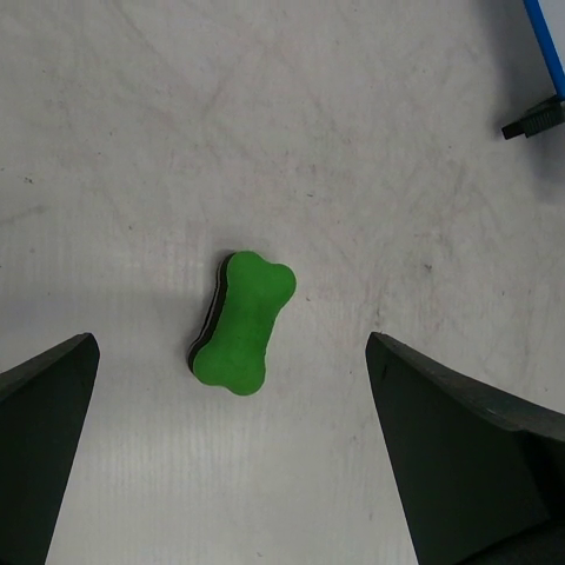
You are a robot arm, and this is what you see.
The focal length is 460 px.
From the camera's view, to which side is the gripper displaced from the blue strip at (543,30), left or right? Left
If the gripper pulled the blue strip sideways toward itself, which way would the blue strip slide, right or left, from the camera's view? Left
